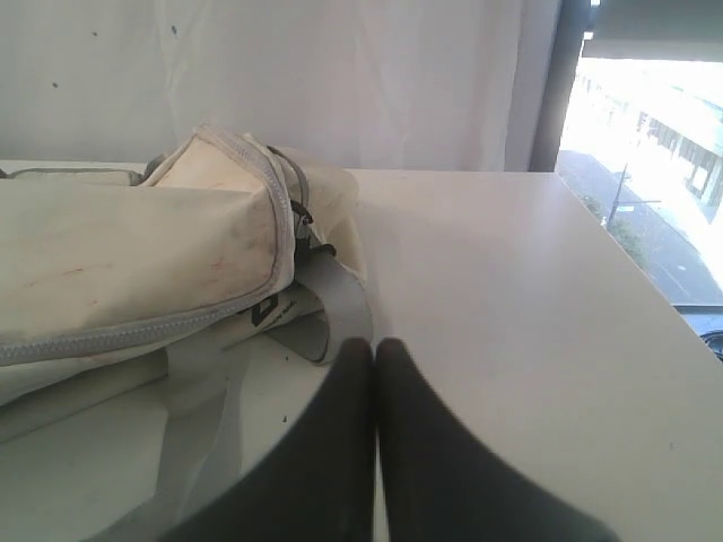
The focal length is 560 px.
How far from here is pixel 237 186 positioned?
41.2 centimetres

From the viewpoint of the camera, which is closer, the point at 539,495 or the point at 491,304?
the point at 539,495

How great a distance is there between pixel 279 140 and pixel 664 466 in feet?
1.817

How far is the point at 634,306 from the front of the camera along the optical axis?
1.600 feet

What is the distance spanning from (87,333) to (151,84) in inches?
17.58

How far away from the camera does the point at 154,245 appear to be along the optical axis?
354 millimetres

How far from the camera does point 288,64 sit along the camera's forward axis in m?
0.671

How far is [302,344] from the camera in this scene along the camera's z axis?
41.1 cm

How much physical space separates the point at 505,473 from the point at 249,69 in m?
0.667

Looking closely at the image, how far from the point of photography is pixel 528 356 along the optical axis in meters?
0.420

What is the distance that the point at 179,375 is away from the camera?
1.199 ft

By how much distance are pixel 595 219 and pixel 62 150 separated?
2.233ft

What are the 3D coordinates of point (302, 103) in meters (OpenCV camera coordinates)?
(-0.072, -0.180, 0.698)

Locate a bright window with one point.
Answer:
(656, 136)

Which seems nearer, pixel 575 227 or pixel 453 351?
pixel 453 351

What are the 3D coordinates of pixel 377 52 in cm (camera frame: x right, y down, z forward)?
(2.1, -23.2, 66.7)

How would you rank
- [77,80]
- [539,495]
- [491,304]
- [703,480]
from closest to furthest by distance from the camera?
[539,495] → [703,480] → [491,304] → [77,80]

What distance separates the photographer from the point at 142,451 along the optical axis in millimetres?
325
